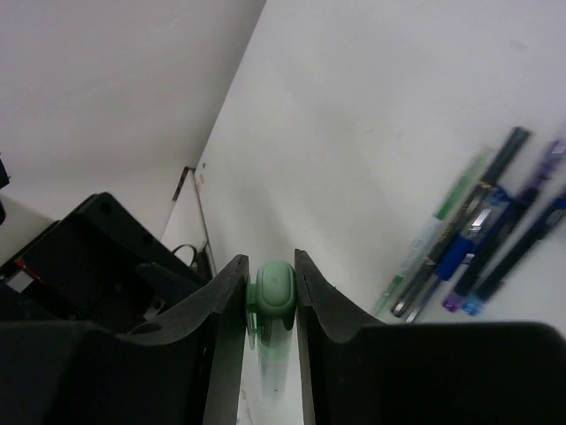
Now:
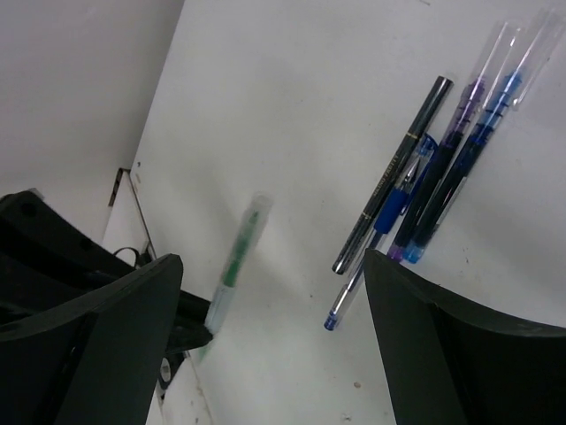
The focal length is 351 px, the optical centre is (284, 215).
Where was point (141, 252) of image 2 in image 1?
[198, 251]
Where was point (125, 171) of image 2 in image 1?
[190, 170]
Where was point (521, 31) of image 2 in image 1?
out of view
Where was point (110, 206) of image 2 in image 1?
[173, 200]
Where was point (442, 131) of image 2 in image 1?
[517, 184]
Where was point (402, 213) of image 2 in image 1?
[466, 263]
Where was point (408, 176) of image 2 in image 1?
[475, 225]
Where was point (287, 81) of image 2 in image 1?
[356, 107]
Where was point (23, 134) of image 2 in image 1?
[105, 132]
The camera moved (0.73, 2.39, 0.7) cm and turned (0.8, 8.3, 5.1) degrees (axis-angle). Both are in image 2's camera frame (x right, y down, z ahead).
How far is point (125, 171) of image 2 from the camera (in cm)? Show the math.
Match in image 1: (190, 170)
Lens distortion: small
With the camera's turn undone = (190, 170) rotated by (-0.8, -8.3, -5.1) degrees = (129, 184)
Shift in y = 184 - 171 = 13 px
Pixels from centre = 184 - 215 = -31 px
Depth = (focal length * move down - pixels from centre * move ahead) / shift = (351 * 2.39 - (-31) * 0.7) / 13 = (838.89 - (-21.7)) / 13 = 860.59 / 13 = 66.2 cm
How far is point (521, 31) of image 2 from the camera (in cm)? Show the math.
Match in image 1: out of view, so can't triangulate
Depth by eye ~ 17.4 cm
